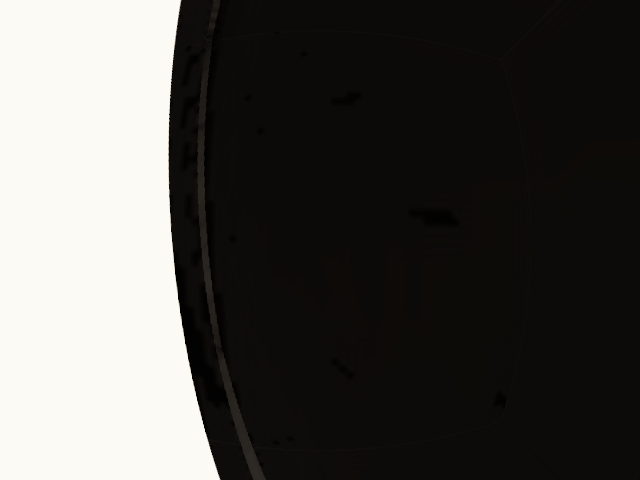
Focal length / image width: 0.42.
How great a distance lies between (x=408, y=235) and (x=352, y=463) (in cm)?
11.7

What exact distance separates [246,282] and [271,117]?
0.20 meters

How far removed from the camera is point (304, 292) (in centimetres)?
13.3

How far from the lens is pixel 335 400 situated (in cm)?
11.1

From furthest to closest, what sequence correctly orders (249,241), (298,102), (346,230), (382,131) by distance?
(249,241)
(298,102)
(346,230)
(382,131)

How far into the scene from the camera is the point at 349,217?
89mm

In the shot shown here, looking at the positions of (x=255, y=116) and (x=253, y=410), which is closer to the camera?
(x=255, y=116)

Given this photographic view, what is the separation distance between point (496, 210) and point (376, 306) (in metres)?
0.05

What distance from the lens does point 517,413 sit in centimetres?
3.5

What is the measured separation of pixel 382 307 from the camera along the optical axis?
0.250 feet

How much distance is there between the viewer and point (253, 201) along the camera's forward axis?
0.23 meters

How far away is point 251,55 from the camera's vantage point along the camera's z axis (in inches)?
8.67

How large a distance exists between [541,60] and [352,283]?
8.3 cm

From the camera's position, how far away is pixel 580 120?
0.079ft

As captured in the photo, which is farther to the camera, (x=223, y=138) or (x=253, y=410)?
(x=253, y=410)

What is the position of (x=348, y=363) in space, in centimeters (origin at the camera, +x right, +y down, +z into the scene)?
(1.1, 4.9, 9.7)

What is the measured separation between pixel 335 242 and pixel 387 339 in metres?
0.04

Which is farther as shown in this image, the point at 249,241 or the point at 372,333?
the point at 249,241

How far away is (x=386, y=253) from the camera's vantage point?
73mm

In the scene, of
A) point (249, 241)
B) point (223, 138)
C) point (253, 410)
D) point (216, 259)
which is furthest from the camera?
point (216, 259)

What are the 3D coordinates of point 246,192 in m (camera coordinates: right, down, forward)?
(-0.072, -0.047, 0.254)

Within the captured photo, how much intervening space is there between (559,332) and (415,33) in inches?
2.86

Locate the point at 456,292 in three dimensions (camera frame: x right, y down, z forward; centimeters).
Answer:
(3.0, 1.1, 5.2)
